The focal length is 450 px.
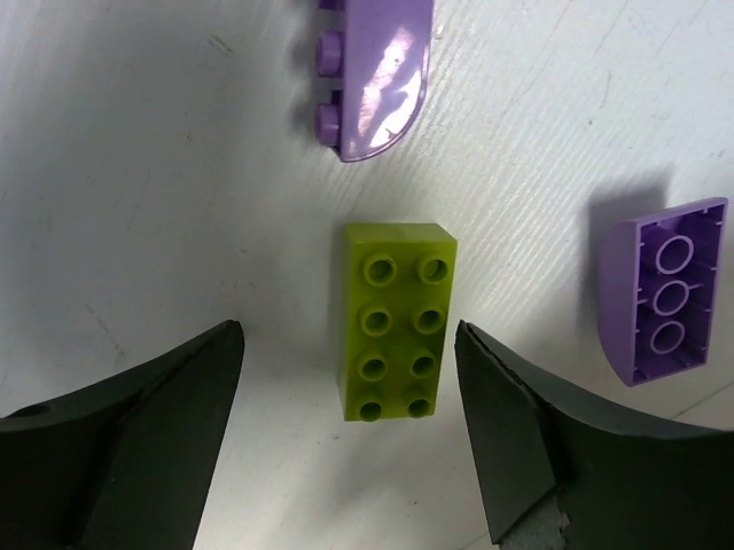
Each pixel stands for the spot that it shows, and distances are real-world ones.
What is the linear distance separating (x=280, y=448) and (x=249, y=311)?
2.36 inches

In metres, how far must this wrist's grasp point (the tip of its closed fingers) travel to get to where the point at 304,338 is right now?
0.02

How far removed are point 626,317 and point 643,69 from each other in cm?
8.0

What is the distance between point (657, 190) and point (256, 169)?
0.14 metres

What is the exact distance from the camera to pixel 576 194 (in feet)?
0.50

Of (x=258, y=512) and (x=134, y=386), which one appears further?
(x=258, y=512)

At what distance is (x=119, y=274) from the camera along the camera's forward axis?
136mm

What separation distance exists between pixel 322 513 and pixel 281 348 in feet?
0.27

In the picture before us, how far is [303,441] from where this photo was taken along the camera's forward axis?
173 mm

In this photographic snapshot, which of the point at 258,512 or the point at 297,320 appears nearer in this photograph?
the point at 297,320

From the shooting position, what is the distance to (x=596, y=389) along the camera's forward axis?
18.9 cm

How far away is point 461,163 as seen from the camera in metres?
0.14

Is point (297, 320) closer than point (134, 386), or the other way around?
point (134, 386)

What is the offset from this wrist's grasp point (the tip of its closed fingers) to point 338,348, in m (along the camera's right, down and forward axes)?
(-0.004, 0.007, 0.010)

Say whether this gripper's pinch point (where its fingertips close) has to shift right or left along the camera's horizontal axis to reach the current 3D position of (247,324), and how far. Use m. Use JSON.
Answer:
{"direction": "left", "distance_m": 0.034}

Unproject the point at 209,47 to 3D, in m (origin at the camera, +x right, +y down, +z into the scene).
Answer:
(-0.042, -0.062, 0.117)

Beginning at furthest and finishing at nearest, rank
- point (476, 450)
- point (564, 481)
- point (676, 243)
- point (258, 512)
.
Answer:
point (258, 512), point (676, 243), point (476, 450), point (564, 481)

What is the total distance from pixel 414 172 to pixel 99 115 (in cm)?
8.9

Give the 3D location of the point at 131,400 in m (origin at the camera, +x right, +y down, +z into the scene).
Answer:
(-0.043, 0.022, 0.082)

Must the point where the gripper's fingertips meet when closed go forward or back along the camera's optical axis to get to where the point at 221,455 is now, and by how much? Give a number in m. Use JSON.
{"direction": "forward", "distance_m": 0.019}

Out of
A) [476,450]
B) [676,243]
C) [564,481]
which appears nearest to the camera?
[564,481]

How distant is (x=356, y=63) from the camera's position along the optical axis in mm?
97

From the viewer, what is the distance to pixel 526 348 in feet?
0.57

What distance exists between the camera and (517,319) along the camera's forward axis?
0.551ft

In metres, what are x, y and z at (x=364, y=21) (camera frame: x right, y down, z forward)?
(-0.001, -0.055, 0.094)

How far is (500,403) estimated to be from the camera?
4.02 inches

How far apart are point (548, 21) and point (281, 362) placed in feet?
0.45
